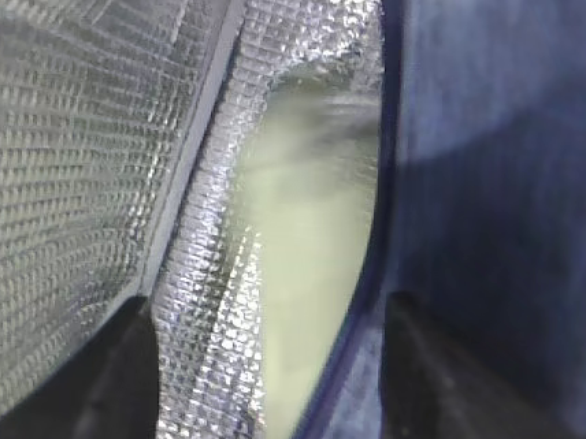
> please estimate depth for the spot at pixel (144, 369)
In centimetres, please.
Estimated at 10.6 cm.
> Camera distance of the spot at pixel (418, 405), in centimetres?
Depth: 9.3 cm.
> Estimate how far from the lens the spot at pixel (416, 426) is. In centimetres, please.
I'd say 9.4 cm.
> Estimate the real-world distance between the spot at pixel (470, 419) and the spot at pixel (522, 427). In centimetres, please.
Looks like 0.6 cm.
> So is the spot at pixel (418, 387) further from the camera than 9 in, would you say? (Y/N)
N
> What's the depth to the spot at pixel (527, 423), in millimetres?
Around 80 mm.
